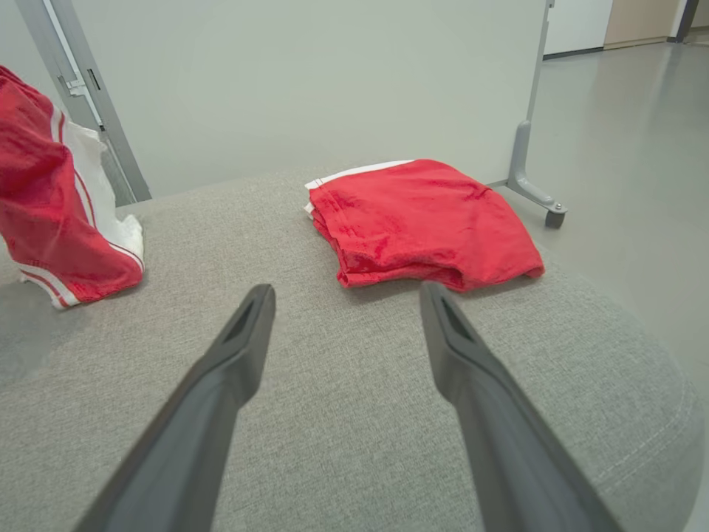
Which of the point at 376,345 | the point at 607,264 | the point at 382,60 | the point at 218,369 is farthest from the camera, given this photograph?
the point at 607,264

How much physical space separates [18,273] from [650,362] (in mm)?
508

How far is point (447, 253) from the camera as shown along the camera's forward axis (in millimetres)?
261

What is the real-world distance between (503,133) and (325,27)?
56.1 centimetres

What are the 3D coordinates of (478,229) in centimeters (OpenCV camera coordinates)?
(9.8, -2.9, 29.5)

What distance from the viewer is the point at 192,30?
63.0 centimetres

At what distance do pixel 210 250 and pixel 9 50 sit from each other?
589 mm

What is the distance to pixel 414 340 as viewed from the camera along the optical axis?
243 mm

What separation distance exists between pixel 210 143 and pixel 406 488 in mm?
750

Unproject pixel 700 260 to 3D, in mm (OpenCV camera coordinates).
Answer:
(895, -14, 964)

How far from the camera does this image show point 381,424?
0.200 metres

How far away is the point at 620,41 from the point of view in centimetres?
328.9

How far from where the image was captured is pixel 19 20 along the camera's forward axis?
521 millimetres

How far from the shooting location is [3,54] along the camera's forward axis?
1.745ft

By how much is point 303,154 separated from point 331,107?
0.394ft

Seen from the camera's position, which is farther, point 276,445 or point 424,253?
point 424,253

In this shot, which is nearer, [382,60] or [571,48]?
[382,60]

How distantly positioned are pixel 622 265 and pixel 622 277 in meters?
0.050

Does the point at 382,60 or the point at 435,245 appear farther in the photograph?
the point at 382,60

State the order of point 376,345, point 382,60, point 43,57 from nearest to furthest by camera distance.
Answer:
point 376,345 → point 43,57 → point 382,60

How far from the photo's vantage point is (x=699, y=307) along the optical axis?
0.850 m

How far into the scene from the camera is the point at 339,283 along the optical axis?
0.938 feet

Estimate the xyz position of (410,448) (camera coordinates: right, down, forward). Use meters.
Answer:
(0.029, 0.095, 0.191)
